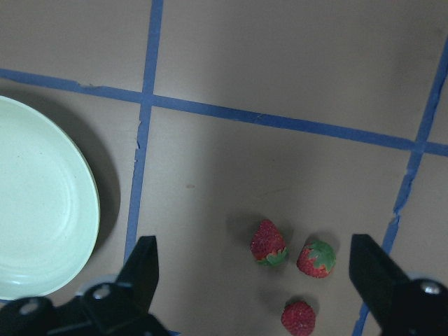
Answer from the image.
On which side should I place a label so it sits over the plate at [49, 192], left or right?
Left
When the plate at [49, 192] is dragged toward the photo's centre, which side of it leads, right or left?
Right
